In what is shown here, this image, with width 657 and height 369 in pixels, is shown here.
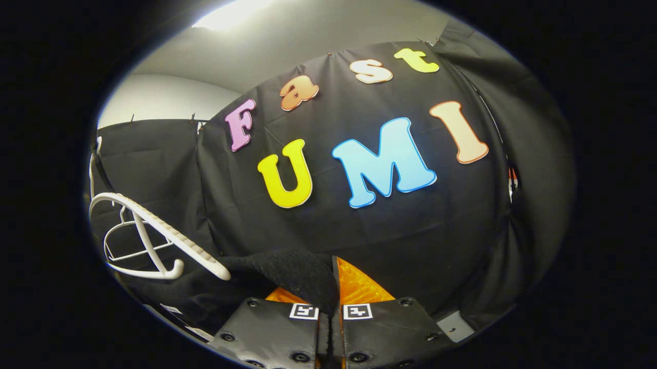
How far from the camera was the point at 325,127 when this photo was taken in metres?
0.645

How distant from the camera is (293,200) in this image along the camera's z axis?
0.680 m

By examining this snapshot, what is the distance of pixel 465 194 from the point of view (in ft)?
1.456

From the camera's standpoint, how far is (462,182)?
17.67 inches

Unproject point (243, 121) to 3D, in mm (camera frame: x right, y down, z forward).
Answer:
(-526, -464, 818)

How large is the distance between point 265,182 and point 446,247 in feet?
2.768

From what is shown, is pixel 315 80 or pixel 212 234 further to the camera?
pixel 212 234

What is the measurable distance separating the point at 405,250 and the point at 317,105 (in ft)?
2.574

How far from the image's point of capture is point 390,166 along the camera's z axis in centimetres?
54.7

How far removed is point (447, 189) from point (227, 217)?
1108mm

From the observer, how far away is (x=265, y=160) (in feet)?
2.450

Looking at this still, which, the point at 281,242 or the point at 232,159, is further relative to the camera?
the point at 232,159

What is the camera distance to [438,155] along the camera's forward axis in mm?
485

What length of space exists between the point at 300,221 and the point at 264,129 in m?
0.563

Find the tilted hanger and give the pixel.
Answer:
(164, 236)

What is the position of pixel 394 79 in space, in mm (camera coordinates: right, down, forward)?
(290, -555, 539)

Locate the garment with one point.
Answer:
(292, 277)

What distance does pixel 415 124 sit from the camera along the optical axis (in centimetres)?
51.3

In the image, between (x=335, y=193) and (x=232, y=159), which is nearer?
(x=335, y=193)
